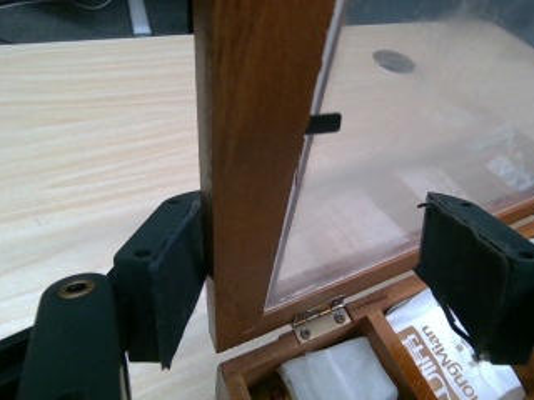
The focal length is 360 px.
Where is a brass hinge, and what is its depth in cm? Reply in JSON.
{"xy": [322, 319], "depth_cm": 14.9}
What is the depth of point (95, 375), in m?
0.048
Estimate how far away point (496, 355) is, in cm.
7.0
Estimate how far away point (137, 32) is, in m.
1.506
